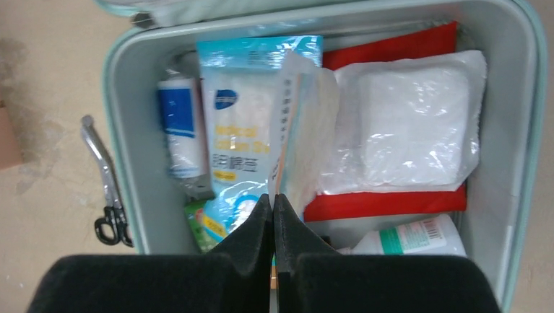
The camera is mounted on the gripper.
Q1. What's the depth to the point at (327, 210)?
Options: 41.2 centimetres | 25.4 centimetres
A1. 25.4 centimetres

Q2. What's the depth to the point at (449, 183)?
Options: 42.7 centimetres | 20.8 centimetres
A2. 20.8 centimetres

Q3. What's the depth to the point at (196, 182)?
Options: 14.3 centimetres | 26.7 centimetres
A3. 26.7 centimetres

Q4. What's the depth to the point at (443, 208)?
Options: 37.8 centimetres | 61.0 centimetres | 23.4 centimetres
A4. 23.4 centimetres

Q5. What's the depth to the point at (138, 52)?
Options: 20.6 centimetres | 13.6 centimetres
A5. 20.6 centimetres

